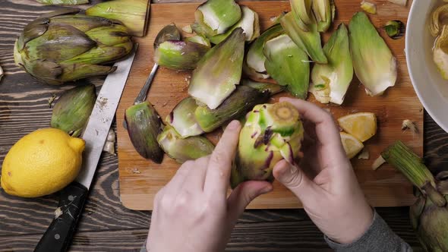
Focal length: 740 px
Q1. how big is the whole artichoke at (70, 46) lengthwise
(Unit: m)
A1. About 0.117 m, I think.

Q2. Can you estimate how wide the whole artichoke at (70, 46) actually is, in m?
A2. It's about 0.070 m across.

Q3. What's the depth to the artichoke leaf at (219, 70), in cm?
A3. Depth: 72.2 cm.

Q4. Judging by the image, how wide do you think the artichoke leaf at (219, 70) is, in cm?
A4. About 4.4 cm across.

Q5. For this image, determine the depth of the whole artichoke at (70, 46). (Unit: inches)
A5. I'd estimate 28.6 in.

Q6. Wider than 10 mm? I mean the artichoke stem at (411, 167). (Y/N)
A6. Y

